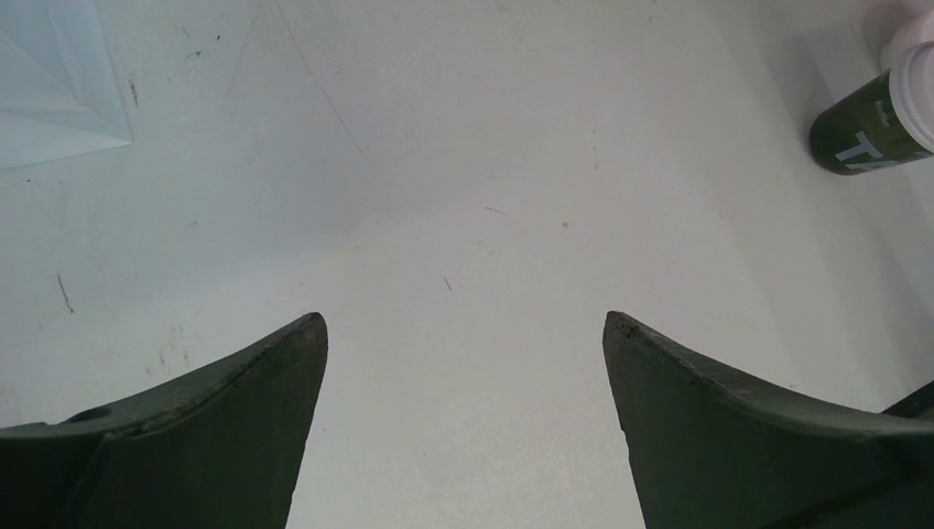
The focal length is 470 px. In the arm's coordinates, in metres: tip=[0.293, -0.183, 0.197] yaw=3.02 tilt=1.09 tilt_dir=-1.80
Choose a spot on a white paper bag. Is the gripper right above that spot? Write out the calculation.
White paper bag: pixel (63, 118)
Going straight down, the gripper lands at: (409, 343)
Error right in the picture ≈ -0.204 m
Error up in the picture ≈ 0.122 m
Picture right, in the arm's axes = (cos(yaw), sin(yaw)) = (cos(3.02), sin(3.02)) = (-0.993, 0.121)
Picture up, in the arm's axes = (-sin(yaw), cos(yaw)) = (-0.121, -0.993)
Move = error right × picture right + error up × picture up = -0.204 × (-0.993, 0.121) + 0.122 × (-0.121, -0.993) = (0.188, -0.146) m
New position = tip + move = (0.293, -0.183) + (0.188, -0.146) = (0.481, -0.329) m
Length of the move = √(0.188² + (-0.146)²) = 0.238 m
Lined up (within 0.02 m)? 0.238 ≥ 0.02, so no
